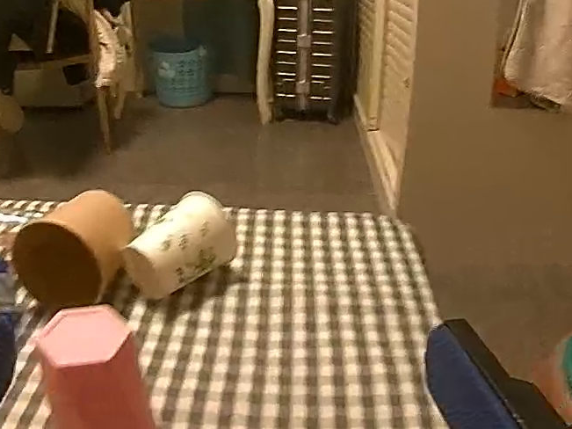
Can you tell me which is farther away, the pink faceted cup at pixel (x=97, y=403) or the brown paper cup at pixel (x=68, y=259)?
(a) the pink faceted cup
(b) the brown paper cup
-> b
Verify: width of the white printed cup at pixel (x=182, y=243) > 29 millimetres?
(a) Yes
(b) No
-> a
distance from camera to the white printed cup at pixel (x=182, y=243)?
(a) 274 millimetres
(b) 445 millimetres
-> b
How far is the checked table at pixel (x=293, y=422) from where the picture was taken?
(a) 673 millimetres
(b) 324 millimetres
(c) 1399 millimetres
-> b
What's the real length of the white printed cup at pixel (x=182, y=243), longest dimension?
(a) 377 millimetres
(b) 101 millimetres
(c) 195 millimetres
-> b
